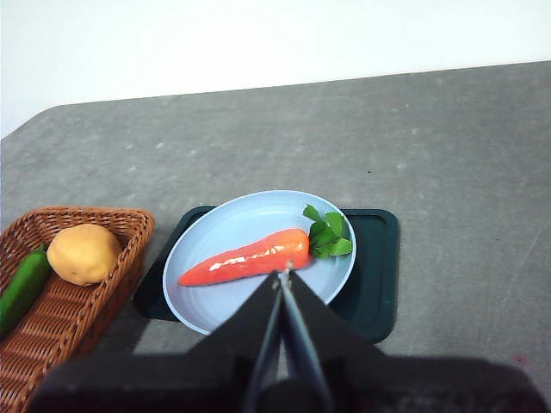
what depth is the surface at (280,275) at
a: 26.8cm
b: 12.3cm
b
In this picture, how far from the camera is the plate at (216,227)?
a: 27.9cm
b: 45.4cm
b
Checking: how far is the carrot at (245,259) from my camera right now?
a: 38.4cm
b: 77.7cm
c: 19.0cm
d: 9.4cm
a
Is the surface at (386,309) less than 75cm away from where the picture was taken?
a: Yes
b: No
a
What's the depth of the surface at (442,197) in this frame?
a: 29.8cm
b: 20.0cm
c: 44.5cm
c
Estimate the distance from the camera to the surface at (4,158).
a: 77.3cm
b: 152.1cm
a
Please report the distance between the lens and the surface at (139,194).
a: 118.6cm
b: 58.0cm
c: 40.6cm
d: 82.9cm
b
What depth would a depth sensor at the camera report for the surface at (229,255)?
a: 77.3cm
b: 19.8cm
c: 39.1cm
c
